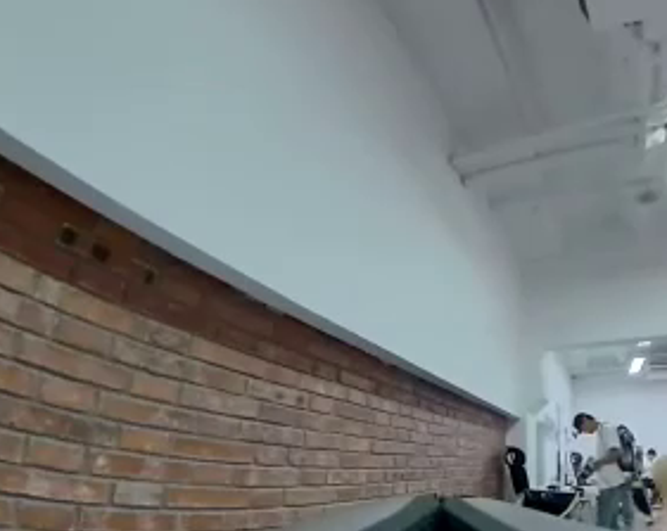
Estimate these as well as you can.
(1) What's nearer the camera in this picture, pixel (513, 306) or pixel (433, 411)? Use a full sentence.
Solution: Between pixel (433, 411) and pixel (513, 306), the nearer to the camera turns out to be pixel (433, 411).
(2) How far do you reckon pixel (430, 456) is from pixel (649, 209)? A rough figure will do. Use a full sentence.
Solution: The straight-line distance between pixel (430, 456) and pixel (649, 209) is 318 cm.
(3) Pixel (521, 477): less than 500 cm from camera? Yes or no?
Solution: Yes
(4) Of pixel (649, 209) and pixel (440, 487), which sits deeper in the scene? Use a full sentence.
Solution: Between pixel (649, 209) and pixel (440, 487), the one lying at greater depth is pixel (649, 209).
